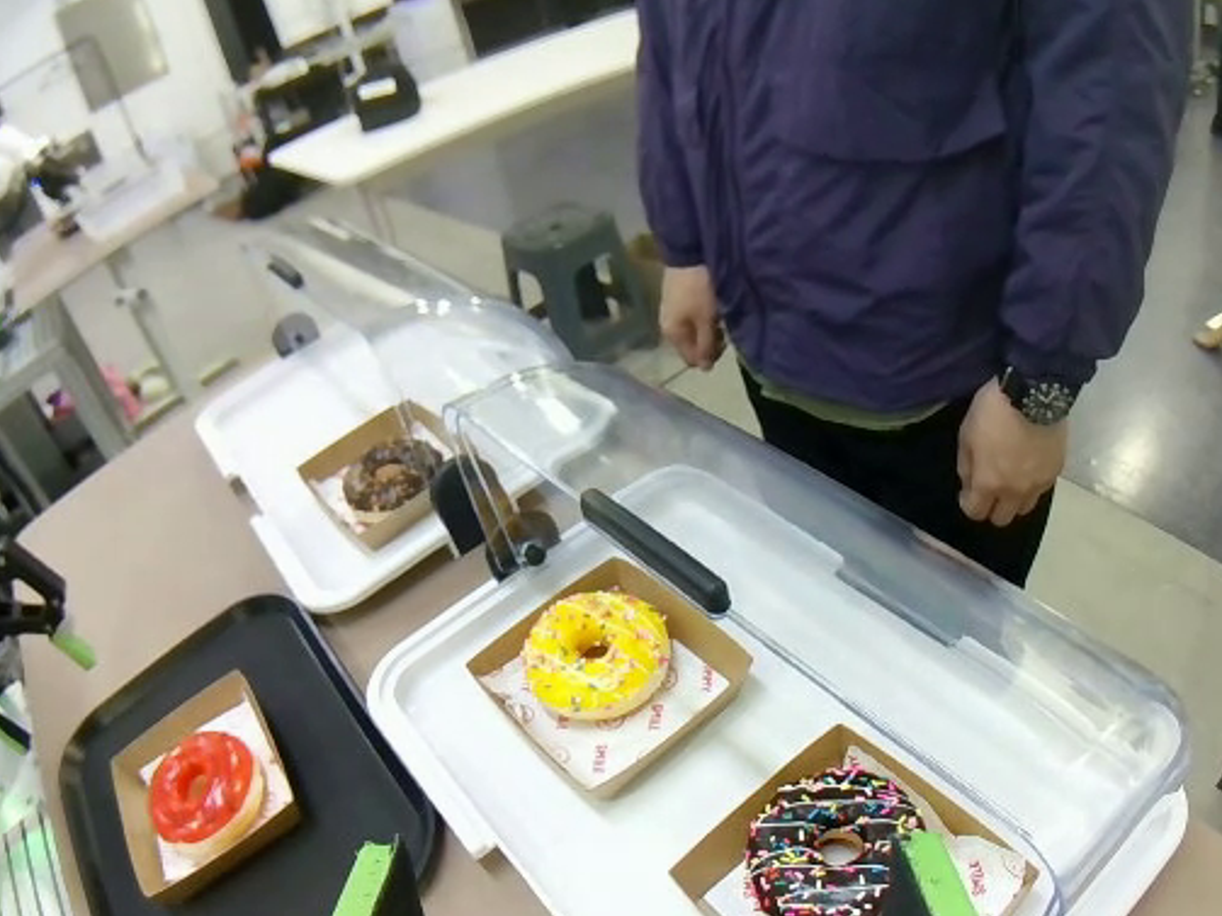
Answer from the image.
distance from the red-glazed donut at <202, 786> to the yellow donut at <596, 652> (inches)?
approx. 11.6 inches

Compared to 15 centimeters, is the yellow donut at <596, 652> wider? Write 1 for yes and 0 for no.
0

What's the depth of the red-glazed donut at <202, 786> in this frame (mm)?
approx. 524 millimeters

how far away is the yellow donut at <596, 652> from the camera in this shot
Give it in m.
approx. 0.564 meters

